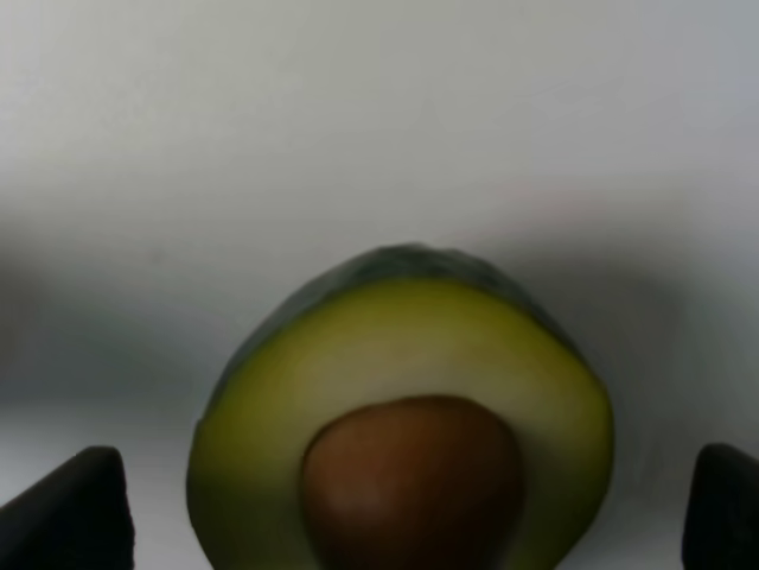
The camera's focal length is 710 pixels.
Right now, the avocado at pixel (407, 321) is 1.2 inches from the gripper tips.
